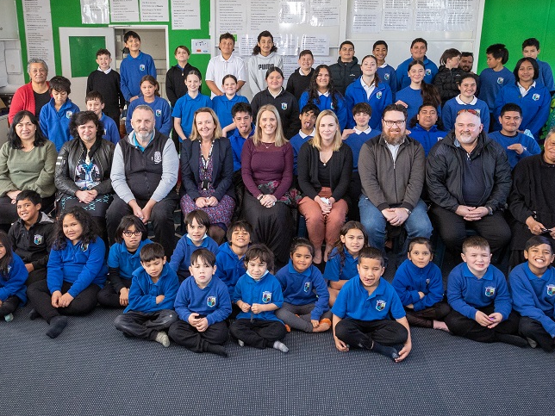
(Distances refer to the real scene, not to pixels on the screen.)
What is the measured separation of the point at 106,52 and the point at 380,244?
3.86m

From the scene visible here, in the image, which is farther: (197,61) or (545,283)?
(197,61)

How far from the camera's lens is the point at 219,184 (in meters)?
4.29

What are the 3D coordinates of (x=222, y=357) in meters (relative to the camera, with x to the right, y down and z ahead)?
(-0.30, 0.83, 3.04)

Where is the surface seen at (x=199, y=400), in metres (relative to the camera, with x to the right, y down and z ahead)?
(-0.38, 0.93, 2.65)

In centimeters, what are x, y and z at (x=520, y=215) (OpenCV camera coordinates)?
(171, 5, 378)

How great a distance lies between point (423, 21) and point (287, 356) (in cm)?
526

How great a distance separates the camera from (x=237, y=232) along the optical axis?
11.3 feet

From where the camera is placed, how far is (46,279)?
142 inches

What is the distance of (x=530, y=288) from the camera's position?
10.3ft

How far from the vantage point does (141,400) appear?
8.70 feet

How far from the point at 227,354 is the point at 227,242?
0.77 meters

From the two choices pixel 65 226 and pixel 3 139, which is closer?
pixel 65 226

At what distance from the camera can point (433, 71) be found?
5.99m

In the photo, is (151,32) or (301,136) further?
(151,32)

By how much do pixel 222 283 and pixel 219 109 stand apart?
248 centimetres

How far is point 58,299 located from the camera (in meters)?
3.44

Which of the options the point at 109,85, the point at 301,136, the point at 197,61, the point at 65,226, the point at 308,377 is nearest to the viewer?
the point at 308,377

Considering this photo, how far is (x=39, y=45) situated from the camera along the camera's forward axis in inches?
299

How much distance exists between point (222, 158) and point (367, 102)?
65.5 inches

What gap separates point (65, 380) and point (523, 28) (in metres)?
6.56

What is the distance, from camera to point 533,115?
482 centimetres

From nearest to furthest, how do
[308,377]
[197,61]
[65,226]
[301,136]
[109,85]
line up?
[308,377]
[65,226]
[301,136]
[109,85]
[197,61]
